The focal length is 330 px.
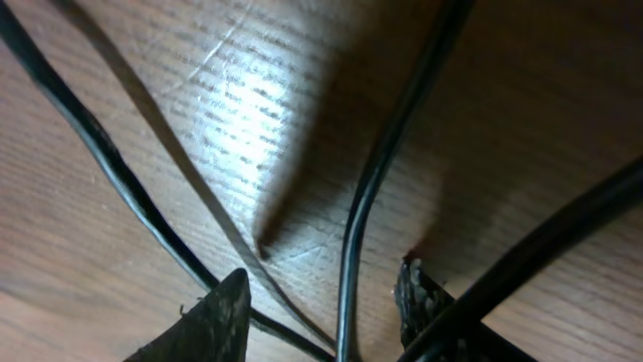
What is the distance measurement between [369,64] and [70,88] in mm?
75

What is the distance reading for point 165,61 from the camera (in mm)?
74

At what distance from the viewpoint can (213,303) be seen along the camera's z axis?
0.235 ft

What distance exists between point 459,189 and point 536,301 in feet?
0.15

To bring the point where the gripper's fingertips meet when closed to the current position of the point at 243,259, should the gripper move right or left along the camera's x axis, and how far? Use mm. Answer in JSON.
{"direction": "left", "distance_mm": 24}

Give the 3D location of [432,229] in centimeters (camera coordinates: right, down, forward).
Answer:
(3.0, 1.3, 8.6)

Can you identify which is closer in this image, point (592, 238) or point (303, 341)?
point (592, 238)

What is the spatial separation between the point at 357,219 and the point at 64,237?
10.8 cm

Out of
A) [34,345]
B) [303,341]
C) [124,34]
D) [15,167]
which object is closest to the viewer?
[124,34]

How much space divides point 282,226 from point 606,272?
86 millimetres

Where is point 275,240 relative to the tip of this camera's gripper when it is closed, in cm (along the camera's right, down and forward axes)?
(-1.3, -1.6, 0.4)

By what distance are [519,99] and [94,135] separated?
0.339ft

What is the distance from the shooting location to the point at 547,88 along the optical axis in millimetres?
62

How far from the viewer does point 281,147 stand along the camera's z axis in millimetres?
80

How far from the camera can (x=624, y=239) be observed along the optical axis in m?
0.08

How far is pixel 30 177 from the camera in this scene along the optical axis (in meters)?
0.10

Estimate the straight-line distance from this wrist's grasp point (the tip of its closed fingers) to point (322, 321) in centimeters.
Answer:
2.7

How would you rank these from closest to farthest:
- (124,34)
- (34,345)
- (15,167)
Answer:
(124,34) → (15,167) → (34,345)

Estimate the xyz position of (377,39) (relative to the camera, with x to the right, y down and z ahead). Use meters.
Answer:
(0.011, -0.027, 0.063)

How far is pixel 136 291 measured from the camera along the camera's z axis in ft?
0.42

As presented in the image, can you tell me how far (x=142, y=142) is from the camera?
0.287ft

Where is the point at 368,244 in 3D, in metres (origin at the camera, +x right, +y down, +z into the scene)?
(0.014, 0.018, 0.093)

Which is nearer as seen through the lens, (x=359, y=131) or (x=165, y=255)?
(x=359, y=131)

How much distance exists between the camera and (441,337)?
0.06 metres

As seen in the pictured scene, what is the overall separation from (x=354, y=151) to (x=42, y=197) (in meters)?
0.11

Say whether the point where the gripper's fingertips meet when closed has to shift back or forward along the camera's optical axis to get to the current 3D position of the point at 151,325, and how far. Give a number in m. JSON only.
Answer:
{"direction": "forward", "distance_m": 0.047}

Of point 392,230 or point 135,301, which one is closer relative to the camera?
point 392,230
